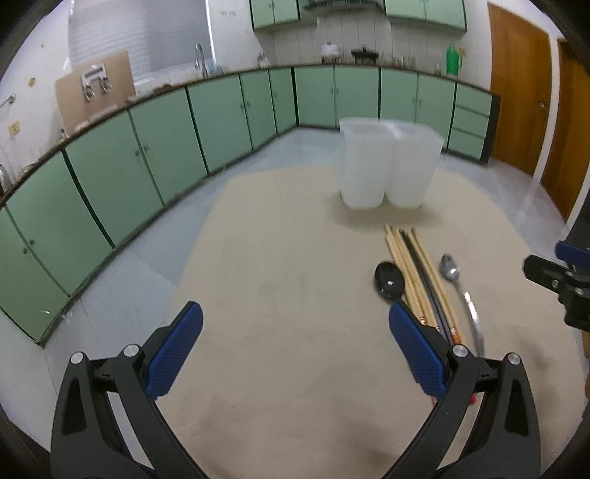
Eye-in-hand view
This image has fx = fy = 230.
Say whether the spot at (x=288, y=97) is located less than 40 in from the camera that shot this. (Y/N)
N
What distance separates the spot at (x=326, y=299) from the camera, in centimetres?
22.5 cm
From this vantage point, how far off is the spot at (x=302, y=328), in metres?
0.203 m
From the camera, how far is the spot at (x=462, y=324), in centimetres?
17.8 cm
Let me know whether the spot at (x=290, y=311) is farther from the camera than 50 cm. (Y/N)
N
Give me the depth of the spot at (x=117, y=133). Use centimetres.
82.4 cm
